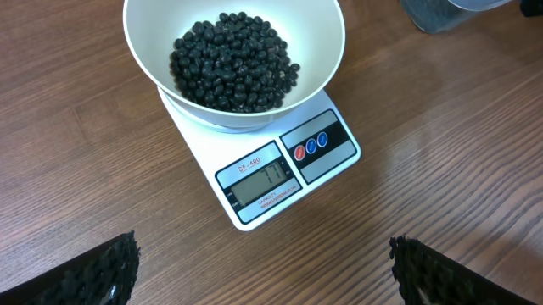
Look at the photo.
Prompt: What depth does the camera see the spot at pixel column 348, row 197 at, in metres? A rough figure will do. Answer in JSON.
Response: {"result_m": 0.29}

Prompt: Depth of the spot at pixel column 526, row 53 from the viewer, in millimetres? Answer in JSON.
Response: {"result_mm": 397}

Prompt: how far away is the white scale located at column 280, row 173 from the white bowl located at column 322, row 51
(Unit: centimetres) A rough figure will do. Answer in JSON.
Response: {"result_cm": 12}

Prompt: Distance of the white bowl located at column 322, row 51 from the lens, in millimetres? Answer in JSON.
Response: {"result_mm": 243}

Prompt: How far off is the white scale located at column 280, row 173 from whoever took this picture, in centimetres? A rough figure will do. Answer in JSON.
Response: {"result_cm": 27}

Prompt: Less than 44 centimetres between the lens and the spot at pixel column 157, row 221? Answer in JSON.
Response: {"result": true}

